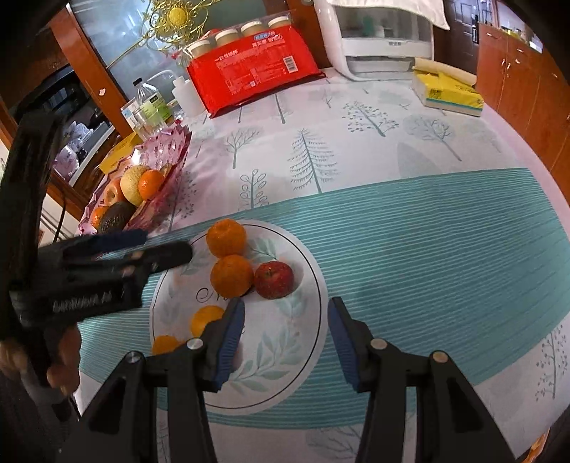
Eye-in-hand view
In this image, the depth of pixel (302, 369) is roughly 16 cm.
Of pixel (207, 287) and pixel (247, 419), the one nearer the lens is pixel (247, 419).
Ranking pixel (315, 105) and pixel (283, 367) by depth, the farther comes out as pixel (315, 105).
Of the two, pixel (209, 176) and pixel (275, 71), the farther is pixel (275, 71).
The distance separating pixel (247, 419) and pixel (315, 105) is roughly 47 cm.
